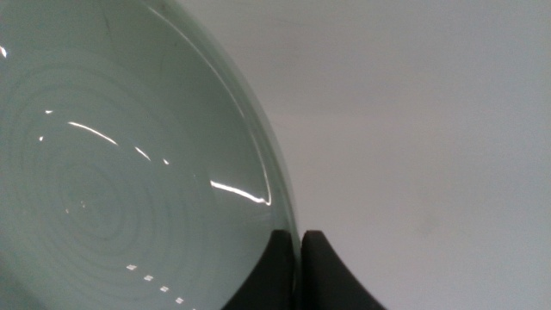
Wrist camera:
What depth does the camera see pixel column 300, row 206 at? about 28.8 cm
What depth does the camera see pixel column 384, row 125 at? about 27.8 cm
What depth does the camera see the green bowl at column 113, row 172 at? about 14.3 cm
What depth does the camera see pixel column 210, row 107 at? about 13.2 cm
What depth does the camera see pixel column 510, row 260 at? about 27.2 cm
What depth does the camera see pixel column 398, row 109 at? about 27.6 cm
